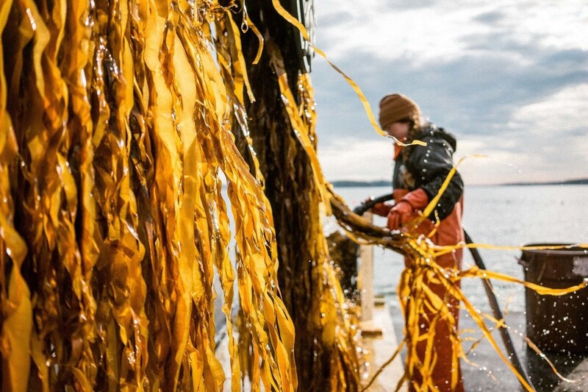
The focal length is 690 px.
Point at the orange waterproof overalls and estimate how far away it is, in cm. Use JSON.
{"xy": [444, 260], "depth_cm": 355.1}
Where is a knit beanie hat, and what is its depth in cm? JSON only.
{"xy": [397, 109], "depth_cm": 376.0}
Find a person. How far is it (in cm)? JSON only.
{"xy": [414, 201], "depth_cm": 346.3}
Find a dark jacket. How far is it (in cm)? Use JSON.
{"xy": [430, 168], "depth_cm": 352.5}
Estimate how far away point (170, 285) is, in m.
1.754
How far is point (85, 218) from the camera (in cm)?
168.3
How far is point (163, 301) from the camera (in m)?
1.748
